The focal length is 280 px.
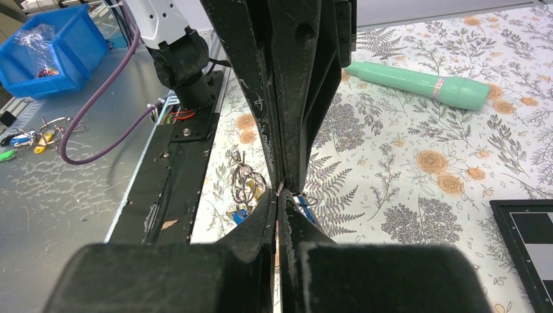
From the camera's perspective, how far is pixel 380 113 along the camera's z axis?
1.528 feet

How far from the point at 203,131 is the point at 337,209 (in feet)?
0.898

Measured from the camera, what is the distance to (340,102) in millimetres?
496

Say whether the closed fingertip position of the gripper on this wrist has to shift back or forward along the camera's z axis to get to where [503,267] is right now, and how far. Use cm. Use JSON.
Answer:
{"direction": "forward", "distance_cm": 14.8}

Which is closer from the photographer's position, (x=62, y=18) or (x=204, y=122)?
(x=204, y=122)

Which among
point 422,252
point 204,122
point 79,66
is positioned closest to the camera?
point 422,252

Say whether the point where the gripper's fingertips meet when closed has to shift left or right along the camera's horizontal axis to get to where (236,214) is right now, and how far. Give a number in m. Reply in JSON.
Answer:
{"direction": "left", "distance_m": 0.058}

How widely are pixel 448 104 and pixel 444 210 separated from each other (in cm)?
18.4

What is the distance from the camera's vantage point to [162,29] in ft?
1.343

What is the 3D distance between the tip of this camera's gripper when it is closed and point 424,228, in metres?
0.265

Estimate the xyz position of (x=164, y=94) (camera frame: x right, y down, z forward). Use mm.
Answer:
(-246, -139, 604)

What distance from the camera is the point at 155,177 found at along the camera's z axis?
0.457 metres

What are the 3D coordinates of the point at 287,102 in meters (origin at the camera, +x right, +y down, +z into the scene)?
(0.004, -0.026, 0.127)

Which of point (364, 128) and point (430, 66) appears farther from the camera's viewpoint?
point (430, 66)

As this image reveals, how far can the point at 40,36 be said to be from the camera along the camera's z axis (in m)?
0.625

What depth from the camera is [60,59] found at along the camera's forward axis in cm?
60.9

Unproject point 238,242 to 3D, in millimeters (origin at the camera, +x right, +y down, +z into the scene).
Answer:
(-11, 23, 78)

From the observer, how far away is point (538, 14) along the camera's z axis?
558mm

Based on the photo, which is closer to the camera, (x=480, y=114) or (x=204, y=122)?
(x=480, y=114)

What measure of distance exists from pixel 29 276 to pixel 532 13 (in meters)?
0.986

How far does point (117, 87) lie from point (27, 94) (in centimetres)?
21.4

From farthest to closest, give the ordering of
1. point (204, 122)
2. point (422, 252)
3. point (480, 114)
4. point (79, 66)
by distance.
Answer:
point (79, 66) → point (204, 122) → point (480, 114) → point (422, 252)

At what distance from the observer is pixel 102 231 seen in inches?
16.24

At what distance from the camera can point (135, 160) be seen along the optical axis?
492mm

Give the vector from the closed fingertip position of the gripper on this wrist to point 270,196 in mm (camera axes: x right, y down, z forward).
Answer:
(-3, -2, -21)

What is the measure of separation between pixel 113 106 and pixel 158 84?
10.5cm

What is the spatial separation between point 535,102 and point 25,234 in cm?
81.0
